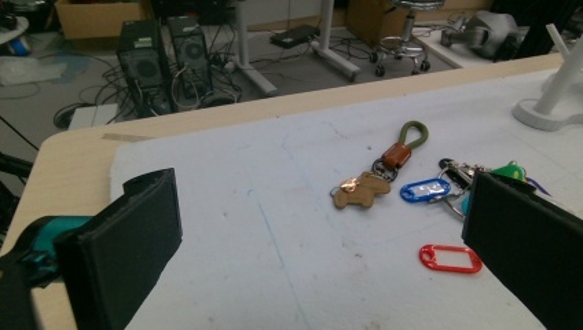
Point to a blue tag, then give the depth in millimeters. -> column 425, row 190, 289 mm
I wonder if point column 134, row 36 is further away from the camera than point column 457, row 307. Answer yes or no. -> Yes.
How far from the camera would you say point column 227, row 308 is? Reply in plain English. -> Looks like 206 mm.
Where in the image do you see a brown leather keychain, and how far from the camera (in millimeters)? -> column 374, row 180, 290 mm
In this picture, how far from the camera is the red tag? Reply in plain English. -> 239 mm, roughly.
